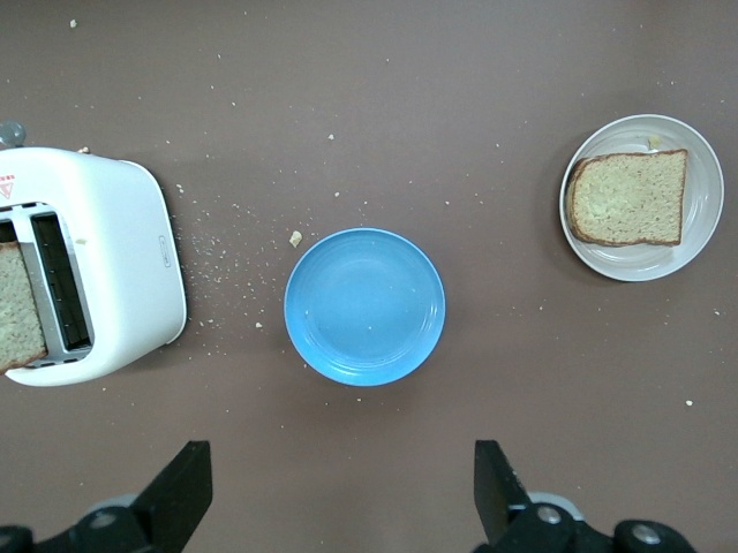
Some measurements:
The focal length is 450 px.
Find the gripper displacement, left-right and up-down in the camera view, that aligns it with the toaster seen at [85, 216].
left 0.248 meters; up 0.100 meters
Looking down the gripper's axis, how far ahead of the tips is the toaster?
roughly 0.243 meters
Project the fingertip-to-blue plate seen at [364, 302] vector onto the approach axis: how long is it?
roughly 0.402 meters
